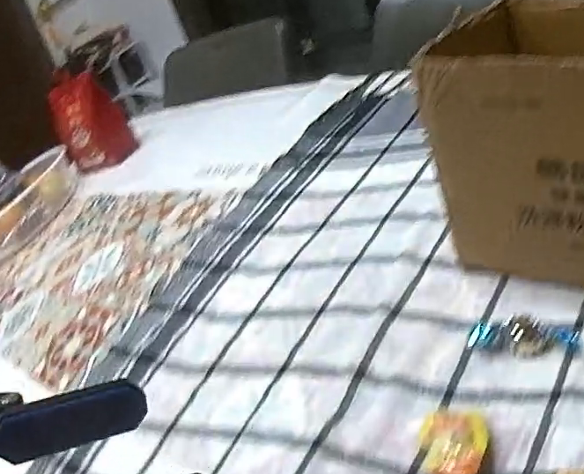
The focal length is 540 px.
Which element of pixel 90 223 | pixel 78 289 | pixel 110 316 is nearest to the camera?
pixel 110 316

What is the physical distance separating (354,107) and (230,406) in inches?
18.05

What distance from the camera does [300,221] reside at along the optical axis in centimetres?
49.4

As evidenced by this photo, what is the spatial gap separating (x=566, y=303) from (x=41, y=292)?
620 millimetres

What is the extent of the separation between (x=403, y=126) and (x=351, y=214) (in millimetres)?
171

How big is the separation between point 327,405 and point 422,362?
0.062m

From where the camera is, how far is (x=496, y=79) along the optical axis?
0.249 metres

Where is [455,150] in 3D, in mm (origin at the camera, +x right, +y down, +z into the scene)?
(89, -51, 294)

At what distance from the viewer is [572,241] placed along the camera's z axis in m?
0.276

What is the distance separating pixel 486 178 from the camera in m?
0.292

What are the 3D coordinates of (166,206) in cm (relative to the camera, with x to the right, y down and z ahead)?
(-16.0, -4.3, 67.5)

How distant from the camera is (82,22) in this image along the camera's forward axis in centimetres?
223.6

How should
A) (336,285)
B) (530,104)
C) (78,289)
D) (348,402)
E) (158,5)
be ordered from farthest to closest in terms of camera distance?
1. (158,5)
2. (78,289)
3. (336,285)
4. (348,402)
5. (530,104)

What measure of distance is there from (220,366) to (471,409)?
0.187 metres

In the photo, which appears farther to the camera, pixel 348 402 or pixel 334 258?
pixel 334 258

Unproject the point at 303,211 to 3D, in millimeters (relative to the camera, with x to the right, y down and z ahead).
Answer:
(10, -23, 508)

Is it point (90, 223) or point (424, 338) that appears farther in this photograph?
point (90, 223)

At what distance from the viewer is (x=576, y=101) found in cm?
22.6

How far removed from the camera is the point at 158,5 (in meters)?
2.032

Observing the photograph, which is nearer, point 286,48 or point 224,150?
point 224,150

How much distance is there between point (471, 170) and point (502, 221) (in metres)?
0.038

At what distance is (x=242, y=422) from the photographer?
327mm

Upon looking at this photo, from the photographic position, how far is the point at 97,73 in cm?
210.3
